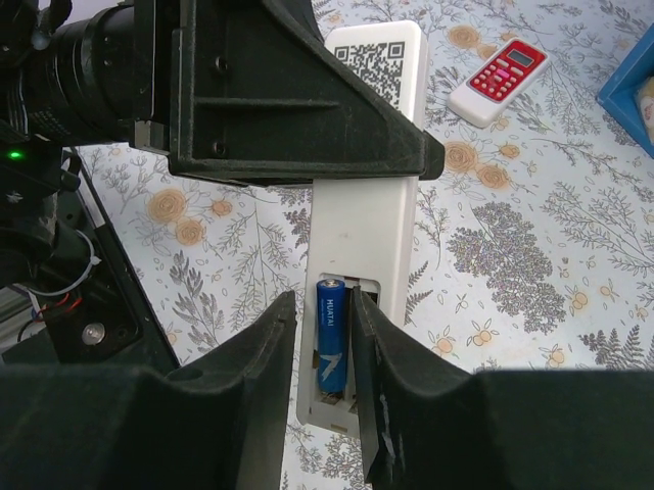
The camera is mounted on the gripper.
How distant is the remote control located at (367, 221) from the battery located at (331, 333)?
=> 1.6 in
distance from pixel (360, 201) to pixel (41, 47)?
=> 6.1 in
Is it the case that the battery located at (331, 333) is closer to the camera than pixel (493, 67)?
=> Yep
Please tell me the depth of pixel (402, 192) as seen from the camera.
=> 5.2 in
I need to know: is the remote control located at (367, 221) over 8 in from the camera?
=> Nope
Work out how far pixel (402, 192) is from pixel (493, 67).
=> 15.6 in
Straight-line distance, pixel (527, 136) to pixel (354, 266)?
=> 14.7 in
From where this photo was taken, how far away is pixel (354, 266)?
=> 5.5 in
